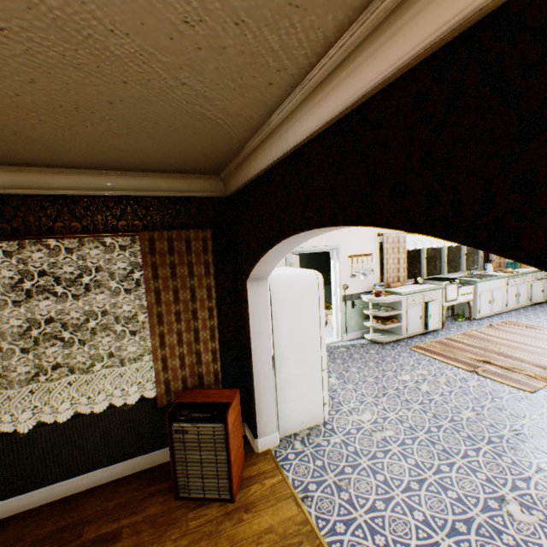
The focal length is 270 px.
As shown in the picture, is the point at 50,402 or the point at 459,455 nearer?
the point at 459,455

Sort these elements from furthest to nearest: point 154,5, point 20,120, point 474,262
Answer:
1. point 474,262
2. point 20,120
3. point 154,5

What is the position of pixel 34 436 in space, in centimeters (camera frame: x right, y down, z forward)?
(-231, 157, 264)

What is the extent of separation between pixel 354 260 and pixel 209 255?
4.37 metres

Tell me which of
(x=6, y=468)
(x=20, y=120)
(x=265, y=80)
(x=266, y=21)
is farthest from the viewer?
(x=6, y=468)

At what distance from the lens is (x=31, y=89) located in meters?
1.29

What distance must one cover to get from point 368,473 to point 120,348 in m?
2.94

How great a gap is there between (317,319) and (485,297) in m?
6.71

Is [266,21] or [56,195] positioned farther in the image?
[56,195]

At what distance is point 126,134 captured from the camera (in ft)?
6.06

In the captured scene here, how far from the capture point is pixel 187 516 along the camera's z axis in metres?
2.48

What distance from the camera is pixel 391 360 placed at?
17.7 feet

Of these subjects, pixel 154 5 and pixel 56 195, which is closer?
pixel 154 5

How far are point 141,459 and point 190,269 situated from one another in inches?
85.9

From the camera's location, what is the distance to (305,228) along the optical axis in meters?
1.71

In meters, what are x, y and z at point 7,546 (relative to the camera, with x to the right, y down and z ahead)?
(-2.26, 2.31, 2.32)

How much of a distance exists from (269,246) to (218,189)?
4.21ft

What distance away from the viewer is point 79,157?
7.31ft

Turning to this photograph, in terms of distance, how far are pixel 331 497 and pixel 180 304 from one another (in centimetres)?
240

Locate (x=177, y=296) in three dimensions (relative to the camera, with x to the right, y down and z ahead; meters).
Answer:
(-1.04, 0.25, 2.97)

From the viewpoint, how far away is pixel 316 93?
1337 mm

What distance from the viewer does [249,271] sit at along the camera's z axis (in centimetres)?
282

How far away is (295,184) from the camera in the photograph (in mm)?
1770
